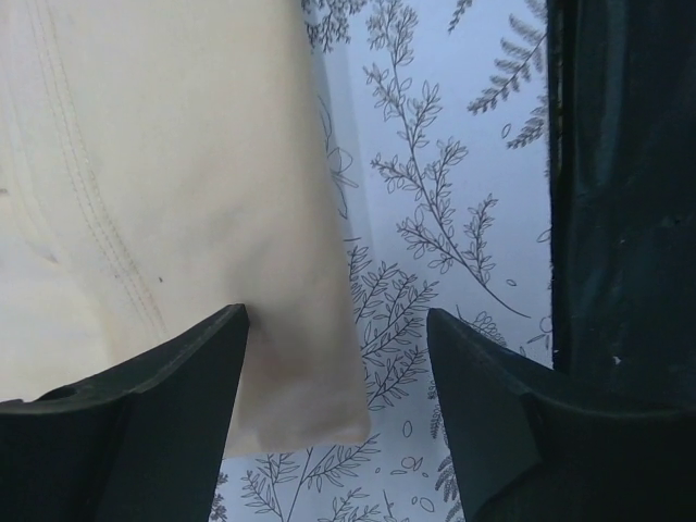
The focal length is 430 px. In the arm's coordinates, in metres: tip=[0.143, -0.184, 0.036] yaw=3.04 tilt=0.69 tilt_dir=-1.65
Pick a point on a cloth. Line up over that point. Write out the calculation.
Cloth: at (165, 169)
Where the gripper would land: (335, 315)
Gap right in the image ≈ -0.053 m
Gap up in the image ≈ 0.051 m
Image right, in the arm's axes = (cos(yaw), sin(yaw)) = (cos(3.04), sin(3.04)) = (-0.995, 0.101)
Image up, in the arm's axes = (-sin(yaw), cos(yaw)) = (-0.101, -0.995)
Move = gap right × image right + gap up × image up = -0.053 × (-0.995, 0.101) + 0.051 × (-0.101, -0.995) = (0.048, -0.056) m
Goal = tip + move = (0.143, -0.184) + (0.048, -0.056) = (0.191, -0.240) m
Length of the move = √(0.048² + (-0.056)²) = 0.074 m
Lined up before the move (within 0.02 m)? 0.074 ≥ 0.02, so no
